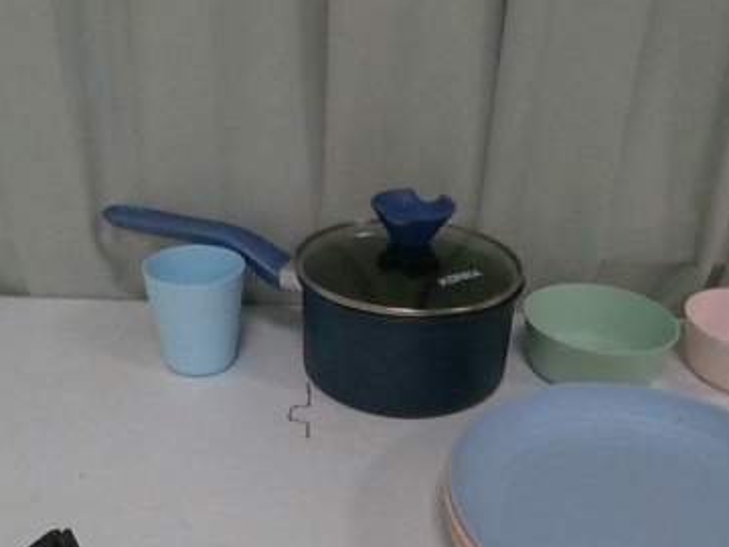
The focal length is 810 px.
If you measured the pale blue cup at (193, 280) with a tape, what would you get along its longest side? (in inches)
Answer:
4.0 in.
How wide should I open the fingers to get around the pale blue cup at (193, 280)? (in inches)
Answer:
2.5 in.
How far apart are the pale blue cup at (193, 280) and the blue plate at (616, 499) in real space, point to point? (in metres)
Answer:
0.347 m.
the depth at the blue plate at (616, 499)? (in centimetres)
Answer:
49.0 cm.
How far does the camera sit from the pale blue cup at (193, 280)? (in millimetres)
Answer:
633 mm.
